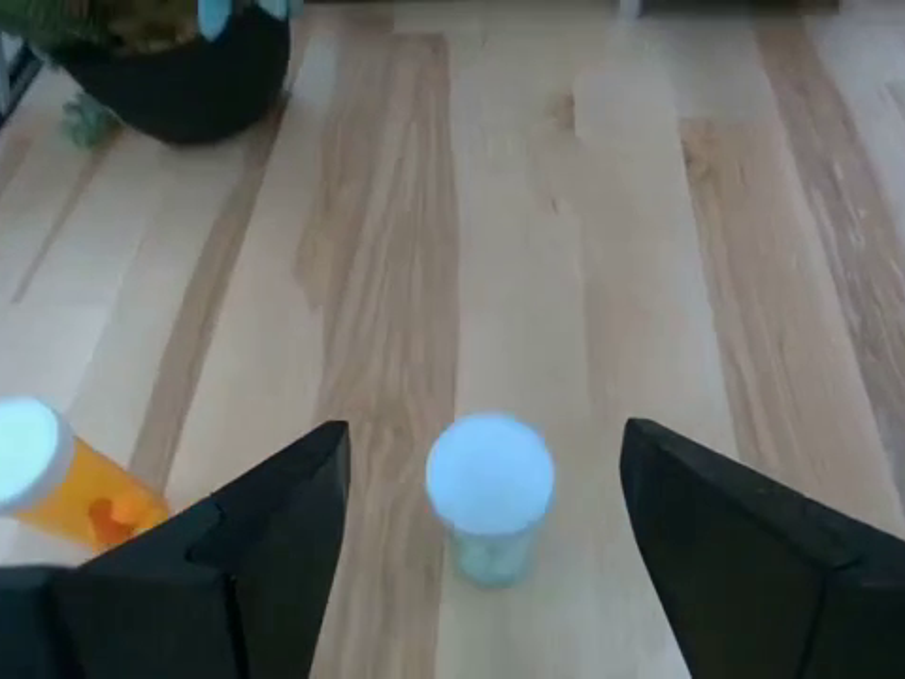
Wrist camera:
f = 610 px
Question: Is the tipped orange bottle at (36,478) to the left or right of the gripper in the image?
Answer: left

Question: Does the gripper overshoot the tipped orange bottle at (36,478) with its fingertips when it advances 3 cm in its pointing direction?
Answer: yes

Question: Seen from the wrist camera, is moving the tipped orange bottle at (36,478) toward the pale green bottle at (489,495) a move to the right or to the left?
Answer: right

